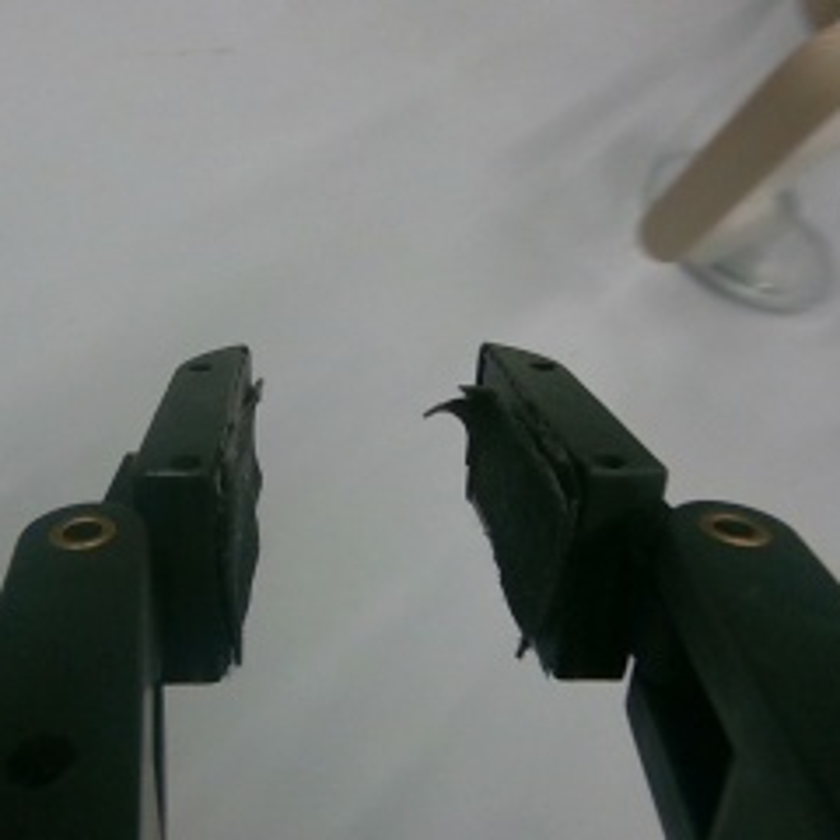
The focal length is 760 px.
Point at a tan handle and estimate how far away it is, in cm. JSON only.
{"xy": [834, 64], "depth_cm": 15.0}
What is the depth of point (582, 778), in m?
0.18
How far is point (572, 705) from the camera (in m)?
0.18
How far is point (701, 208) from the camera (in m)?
0.18
